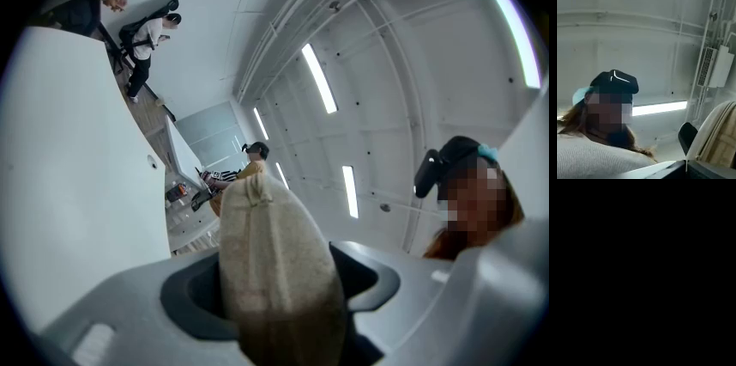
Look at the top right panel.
Question: Depth to point (728, 37), please.
Answer: 2.01m

Question: Looking at this photo, what's the depth of point (731, 64)?
Answer: 2.31m

Question: Point (670, 88): less than 2m from camera?
Answer: No

Question: What distance is point (695, 122) from the camera at?
Answer: 3.07m

Question: What depth would a depth sensor at the camera report for point (702, 71)?
Answer: 2.35m

